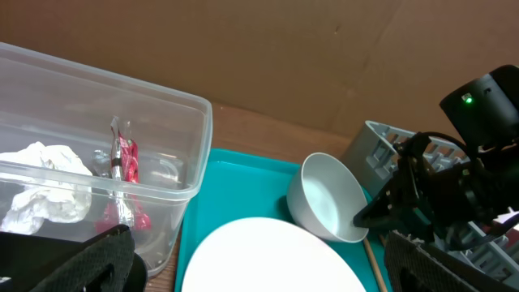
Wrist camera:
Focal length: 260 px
Q1. lateral/vertical alignment correction for the chopstick at (x=375, y=268)
A1. right 14 centimeters; down 21 centimeters

Q2. I want to know how far the chopstick at (x=375, y=268) is from the camera.
A2. roughly 33 centimeters

